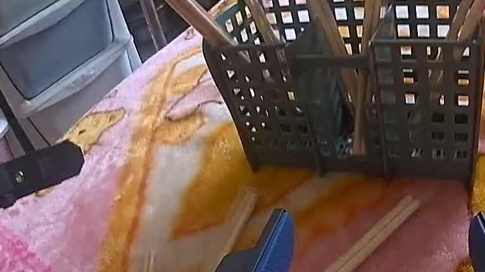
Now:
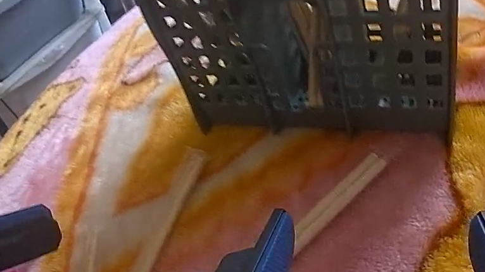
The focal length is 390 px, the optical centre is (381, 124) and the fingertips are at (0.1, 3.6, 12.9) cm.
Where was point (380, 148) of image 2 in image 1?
[413, 192]
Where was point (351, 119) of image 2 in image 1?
[388, 167]
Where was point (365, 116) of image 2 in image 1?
[400, 165]
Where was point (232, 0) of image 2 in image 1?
[292, 64]
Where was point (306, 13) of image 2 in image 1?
[353, 78]
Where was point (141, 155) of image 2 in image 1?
[193, 188]
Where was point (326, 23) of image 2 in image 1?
[373, 88]
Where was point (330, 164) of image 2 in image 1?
[371, 204]
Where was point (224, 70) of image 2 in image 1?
[278, 119]
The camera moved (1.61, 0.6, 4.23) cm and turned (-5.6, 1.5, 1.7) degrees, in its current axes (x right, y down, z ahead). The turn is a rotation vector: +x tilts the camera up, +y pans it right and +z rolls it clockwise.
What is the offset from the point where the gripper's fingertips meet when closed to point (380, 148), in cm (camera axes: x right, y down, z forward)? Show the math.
In image 1: (413, 192)
Lens distortion: small
Without the rotation = (413, 192) rotated by (5.6, -1.5, -1.7) degrees = (404, 152)
Parallax in x = 404 - 380 = 24 px
Pixels from centre = 404 - 381 = 23 px
Depth = (focal length * move right - pixels from centre * move ahead) / parallax = (390 * 1.61 - 23 * 4.23) / 24 = (627.9 - 97.29) / 24 = 530.61 / 24 = 22.1 cm
Right of the camera = (x - centre x) * depth / focal length = (380 - 381) * 22.1 / 390 = -0.1 cm
Down from the camera = (y - centre y) * depth / focal length = (148 - 124) * 22.1 / 390 = 1.4 cm
From the fingertips = (right, down, depth) - fingertips = (-0.1, 1.4, 22.1) - (0.1, 3.6, 12.9) = (-0.2, -2.2, 9.2) cm
Would closing now pinch that exact spot? no
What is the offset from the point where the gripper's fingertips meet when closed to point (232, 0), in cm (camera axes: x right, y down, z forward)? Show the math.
In image 1: (292, 64)
Lens distortion: too large to triangulate
Depth by eye ≈ 17.9 cm
Right of the camera ≈ -7.5 cm
Down from the camera ≈ -6.2 cm
From the fingertips = (right, down, depth) - fingertips = (-7.5, -6.2, 17.9) - (0.1, 3.6, 12.9) = (-7.6, -9.8, 5.0) cm
Would closing now pinch that exact spot? no
